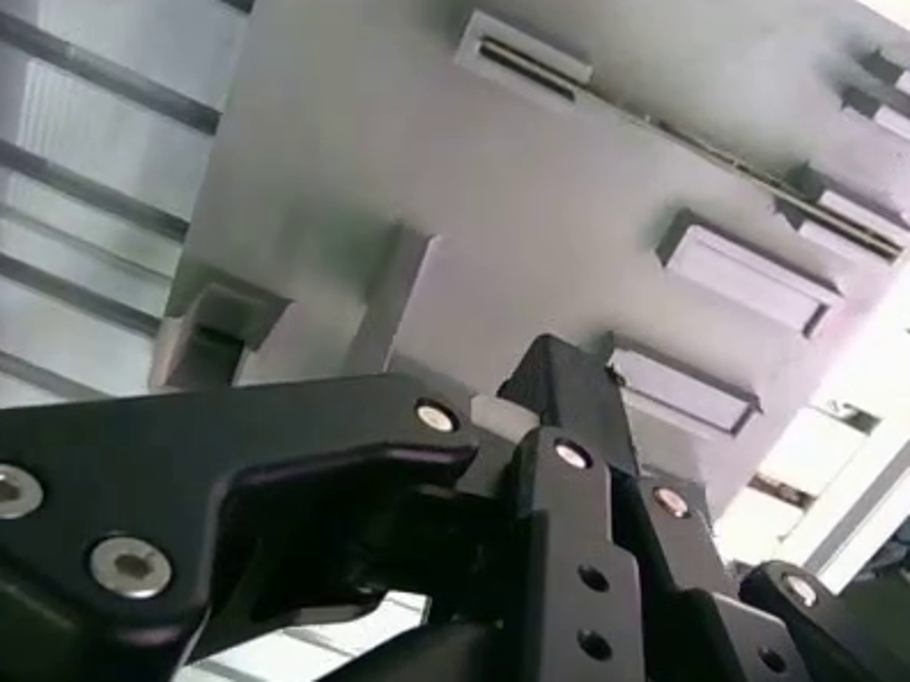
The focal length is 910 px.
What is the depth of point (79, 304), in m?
0.322
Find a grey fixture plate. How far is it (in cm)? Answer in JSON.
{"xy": [357, 134], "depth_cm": 28.0}
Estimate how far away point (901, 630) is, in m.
1.457
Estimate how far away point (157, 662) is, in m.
0.072
